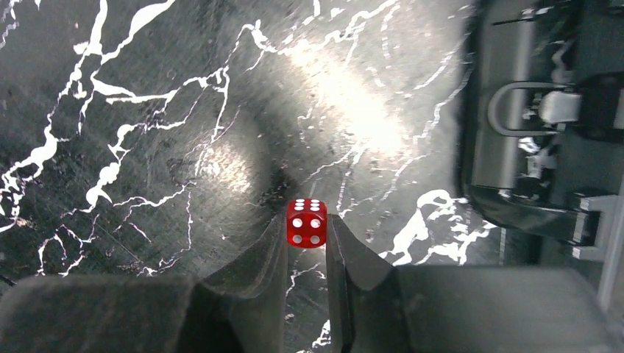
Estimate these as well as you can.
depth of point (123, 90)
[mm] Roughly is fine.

168mm.

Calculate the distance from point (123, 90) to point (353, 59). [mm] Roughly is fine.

125mm.

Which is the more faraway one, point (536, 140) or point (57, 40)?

Point (536, 140).

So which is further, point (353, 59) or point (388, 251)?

Point (388, 251).

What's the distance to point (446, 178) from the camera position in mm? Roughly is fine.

201mm.

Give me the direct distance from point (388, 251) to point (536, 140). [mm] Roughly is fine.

117mm.

